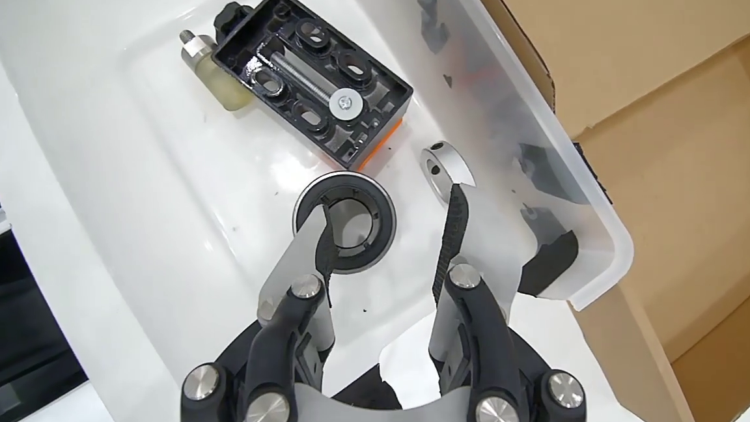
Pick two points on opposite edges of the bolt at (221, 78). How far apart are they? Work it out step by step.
Physical span ~ 6.7 cm
Endpoints: (182, 31), (245, 106)
Span in pixels = sqrt((245 - 182)**2 + (106 - 31)**2) = 98 px
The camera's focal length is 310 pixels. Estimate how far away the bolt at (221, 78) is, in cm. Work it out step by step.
Depth = focal length * physical span / span in pixels = 310 * 6.7 / 98 = 21.2 cm
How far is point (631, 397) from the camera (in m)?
0.214
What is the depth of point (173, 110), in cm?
21.4
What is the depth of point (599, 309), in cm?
20.0
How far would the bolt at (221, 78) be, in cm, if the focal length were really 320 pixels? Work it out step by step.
Depth = focal length * physical span / span in pixels = 320 * 6.7 / 98 = 21.9 cm
